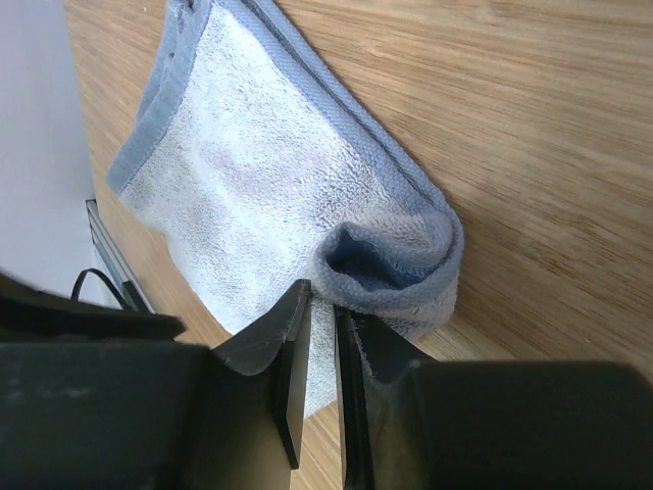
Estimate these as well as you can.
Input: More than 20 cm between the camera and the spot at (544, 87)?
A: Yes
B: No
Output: B
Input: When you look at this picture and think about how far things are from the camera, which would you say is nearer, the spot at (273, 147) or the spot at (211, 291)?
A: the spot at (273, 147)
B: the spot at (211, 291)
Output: A
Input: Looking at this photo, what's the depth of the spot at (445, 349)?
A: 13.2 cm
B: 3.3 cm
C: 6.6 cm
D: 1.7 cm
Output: A
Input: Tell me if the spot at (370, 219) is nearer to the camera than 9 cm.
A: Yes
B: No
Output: B
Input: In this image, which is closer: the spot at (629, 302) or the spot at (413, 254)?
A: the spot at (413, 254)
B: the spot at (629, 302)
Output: B
